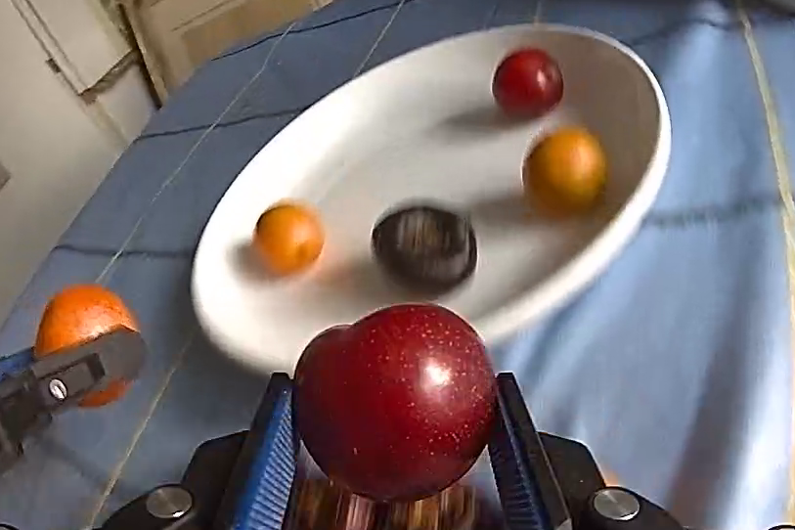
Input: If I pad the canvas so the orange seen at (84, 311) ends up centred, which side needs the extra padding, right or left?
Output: left
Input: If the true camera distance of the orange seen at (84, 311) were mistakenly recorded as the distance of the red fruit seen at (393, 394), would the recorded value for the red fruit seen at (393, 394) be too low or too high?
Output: too high
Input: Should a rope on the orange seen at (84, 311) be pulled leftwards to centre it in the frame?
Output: no
